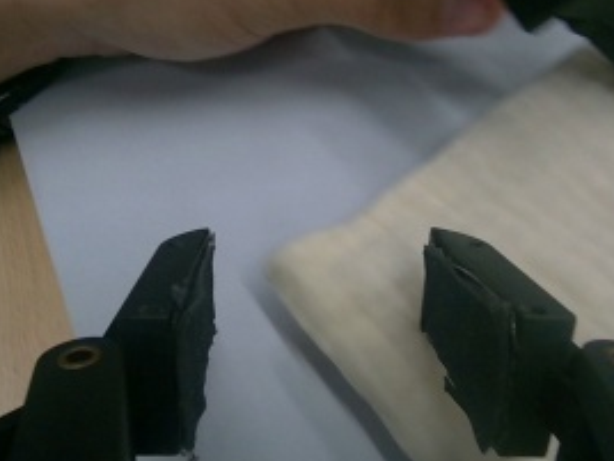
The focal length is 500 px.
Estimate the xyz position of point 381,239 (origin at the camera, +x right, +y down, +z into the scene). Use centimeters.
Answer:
(1.8, 0.2, 12.3)

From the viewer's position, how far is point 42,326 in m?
0.157

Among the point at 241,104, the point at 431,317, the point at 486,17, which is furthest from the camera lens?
the point at 241,104

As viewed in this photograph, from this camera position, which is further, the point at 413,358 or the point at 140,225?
the point at 140,225

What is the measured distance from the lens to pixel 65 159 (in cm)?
17.0

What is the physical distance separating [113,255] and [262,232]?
46 millimetres

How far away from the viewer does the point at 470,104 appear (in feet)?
0.527

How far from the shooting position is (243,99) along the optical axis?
0.566ft

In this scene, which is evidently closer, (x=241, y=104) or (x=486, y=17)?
(x=486, y=17)

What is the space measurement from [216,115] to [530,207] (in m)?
0.103

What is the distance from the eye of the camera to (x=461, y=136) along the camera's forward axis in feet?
0.501

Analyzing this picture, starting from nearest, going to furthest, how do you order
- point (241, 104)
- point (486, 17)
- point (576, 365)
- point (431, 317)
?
point (576, 365), point (431, 317), point (486, 17), point (241, 104)

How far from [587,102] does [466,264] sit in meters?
0.096

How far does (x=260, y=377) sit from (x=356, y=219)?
0.048 metres

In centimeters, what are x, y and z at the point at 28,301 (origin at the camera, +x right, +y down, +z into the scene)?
(-9.4, 2.4, 16.2)

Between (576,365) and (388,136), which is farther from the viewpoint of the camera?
(388,136)

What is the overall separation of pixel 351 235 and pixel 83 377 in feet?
0.251

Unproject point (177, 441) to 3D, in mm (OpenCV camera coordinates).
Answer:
(-19, 31, 72)

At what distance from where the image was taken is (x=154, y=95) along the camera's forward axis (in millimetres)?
179

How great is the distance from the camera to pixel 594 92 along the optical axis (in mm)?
153

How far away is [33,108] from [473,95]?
0.159 metres

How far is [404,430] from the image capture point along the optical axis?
0.306 ft

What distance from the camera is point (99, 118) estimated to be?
0.177 m
